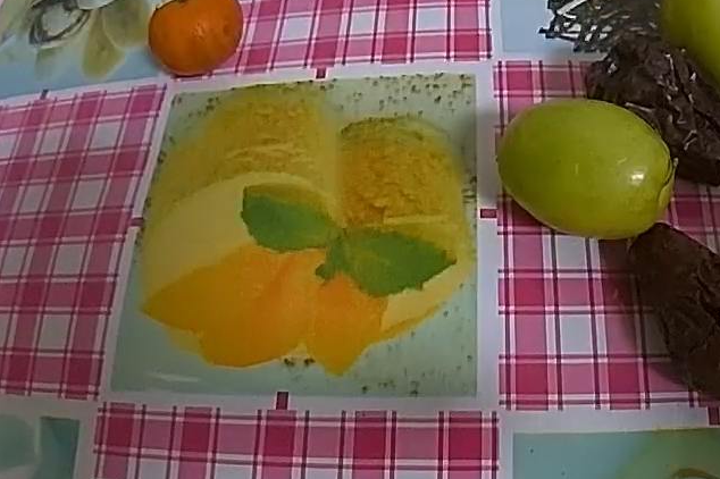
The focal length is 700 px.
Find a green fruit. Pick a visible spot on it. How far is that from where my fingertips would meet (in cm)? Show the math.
Where the fingertips would meet: pixel (425, 463), depth ≈ 13.1 cm
Green fruit: pixel (576, 162), depth ≈ 18.2 cm
Forward = object depth - fingertip depth = 18.2 - 13.1 = 5.1 cm
Right of the fingertips ≈ 4.0 cm
Down from the fingertips ≈ -6.7 cm
Distance = √(forward² + right² + down²) = √(5.1² + 4.0² + (-6.7)²) = 9.3 cm
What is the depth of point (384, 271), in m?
0.209
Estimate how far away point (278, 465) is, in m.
0.187
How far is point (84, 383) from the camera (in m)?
0.202
